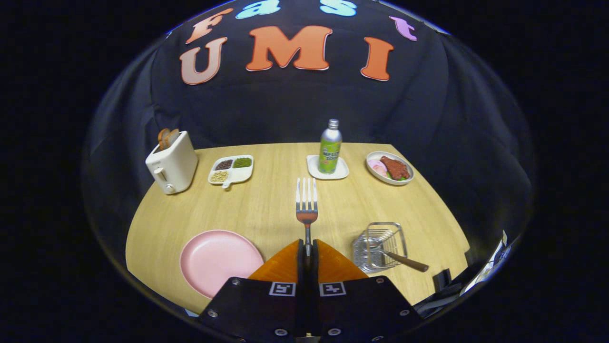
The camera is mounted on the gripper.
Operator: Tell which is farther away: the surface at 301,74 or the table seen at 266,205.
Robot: I think the surface at 301,74.
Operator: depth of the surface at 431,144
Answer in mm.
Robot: Roughly 681 millimeters.
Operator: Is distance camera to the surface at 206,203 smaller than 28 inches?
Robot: Yep
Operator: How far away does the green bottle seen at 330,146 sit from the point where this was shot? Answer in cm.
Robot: 44.4 centimeters.
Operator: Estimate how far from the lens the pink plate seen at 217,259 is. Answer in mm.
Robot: Roughly 252 millimeters from the viewpoint.
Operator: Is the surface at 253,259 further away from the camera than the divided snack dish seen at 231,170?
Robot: Nope
